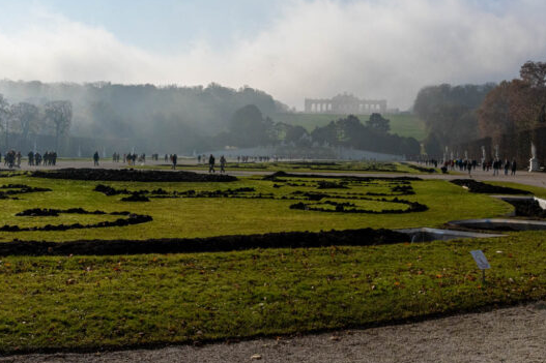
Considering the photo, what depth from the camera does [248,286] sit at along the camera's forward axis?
9012mm

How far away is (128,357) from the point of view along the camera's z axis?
6379mm

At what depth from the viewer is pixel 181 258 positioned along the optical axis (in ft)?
37.4

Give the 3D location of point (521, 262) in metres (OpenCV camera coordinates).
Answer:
(4.42, 1.43, 10.95)

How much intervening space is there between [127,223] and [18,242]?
4359 mm

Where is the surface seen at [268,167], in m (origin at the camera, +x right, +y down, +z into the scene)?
(-0.43, -1.68, 69.26)

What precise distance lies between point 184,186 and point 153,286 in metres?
22.6

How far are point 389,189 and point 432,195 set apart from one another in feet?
12.3

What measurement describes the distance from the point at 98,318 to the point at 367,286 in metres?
3.75

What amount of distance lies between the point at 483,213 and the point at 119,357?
15636 millimetres

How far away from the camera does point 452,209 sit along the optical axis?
20950 mm

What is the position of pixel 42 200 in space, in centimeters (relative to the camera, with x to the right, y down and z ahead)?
(-850, 66, 2329)

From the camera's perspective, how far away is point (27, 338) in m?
6.79

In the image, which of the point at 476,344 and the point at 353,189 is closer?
the point at 476,344

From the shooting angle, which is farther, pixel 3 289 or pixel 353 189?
pixel 353 189

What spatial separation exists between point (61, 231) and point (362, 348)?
10456 millimetres

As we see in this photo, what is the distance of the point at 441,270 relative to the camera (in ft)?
33.7

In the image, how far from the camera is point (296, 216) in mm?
18826

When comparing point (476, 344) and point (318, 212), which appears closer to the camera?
point (476, 344)

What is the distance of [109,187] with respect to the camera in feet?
92.9

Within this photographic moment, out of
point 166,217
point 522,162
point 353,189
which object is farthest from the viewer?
point 522,162

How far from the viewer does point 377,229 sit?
14951 mm

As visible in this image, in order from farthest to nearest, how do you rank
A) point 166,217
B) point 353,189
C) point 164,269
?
point 353,189
point 166,217
point 164,269
